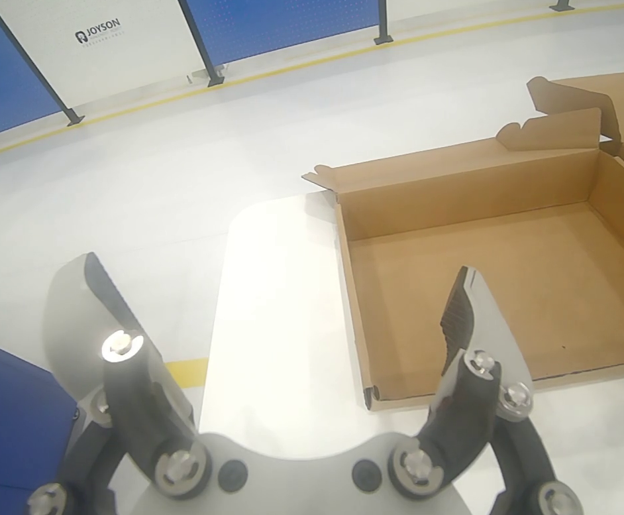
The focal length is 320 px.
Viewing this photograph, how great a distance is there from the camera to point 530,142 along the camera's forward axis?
0.383m

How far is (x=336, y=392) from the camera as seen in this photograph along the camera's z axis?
310 millimetres

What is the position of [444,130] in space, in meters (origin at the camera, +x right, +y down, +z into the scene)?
(0.717, -0.682, 1.705)

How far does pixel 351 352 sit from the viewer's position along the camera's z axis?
333 millimetres

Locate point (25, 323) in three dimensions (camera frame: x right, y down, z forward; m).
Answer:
(-1.390, 0.319, 1.444)

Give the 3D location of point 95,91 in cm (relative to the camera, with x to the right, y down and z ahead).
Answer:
(-206.5, -157.6, 286.8)

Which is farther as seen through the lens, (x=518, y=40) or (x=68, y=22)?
(x=68, y=22)

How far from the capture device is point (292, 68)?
2.643m

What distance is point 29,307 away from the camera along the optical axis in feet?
4.931

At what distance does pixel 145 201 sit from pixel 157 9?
5.744 feet

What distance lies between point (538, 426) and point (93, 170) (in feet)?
9.139

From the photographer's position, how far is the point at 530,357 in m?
0.288

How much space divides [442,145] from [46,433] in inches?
79.50

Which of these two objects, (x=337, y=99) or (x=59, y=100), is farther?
(x=59, y=100)

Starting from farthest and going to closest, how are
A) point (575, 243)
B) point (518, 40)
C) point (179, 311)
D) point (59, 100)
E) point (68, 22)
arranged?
point (59, 100), point (68, 22), point (518, 40), point (179, 311), point (575, 243)

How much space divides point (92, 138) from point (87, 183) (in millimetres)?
734

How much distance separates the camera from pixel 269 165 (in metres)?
1.814

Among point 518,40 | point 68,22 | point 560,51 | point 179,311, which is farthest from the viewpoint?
point 68,22

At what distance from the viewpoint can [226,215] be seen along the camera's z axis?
162.7 cm

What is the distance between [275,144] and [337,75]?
36.43 inches

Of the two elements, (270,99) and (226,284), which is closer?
(226,284)

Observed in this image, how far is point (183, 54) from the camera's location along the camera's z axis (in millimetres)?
2689

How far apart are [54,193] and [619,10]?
462.5cm
